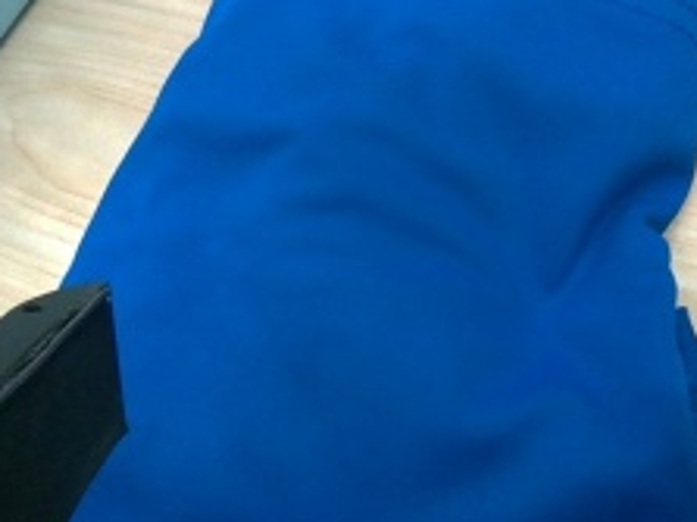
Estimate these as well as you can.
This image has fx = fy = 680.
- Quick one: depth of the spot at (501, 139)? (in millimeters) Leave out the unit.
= 145
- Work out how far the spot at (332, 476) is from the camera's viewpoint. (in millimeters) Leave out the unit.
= 107
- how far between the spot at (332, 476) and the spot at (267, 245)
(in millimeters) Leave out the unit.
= 46
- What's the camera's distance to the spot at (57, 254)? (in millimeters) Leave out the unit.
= 161
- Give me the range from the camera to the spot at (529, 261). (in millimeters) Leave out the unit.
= 139
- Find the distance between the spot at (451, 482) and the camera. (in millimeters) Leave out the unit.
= 104
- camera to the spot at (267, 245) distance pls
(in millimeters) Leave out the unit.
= 131
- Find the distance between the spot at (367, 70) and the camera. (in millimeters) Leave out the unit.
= 148
